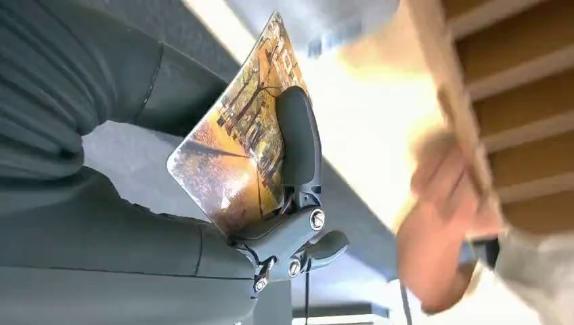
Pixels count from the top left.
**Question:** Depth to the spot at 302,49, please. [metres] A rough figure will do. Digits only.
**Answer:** 0.18

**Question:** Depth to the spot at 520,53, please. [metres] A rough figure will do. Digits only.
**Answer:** 0.11

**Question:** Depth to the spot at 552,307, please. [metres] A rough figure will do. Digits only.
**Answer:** 0.47

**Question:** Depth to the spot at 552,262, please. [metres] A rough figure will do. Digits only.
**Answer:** 0.49

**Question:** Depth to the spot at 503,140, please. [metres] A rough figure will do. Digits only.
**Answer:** 0.12

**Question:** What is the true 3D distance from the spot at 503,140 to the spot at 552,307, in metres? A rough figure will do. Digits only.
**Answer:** 0.54

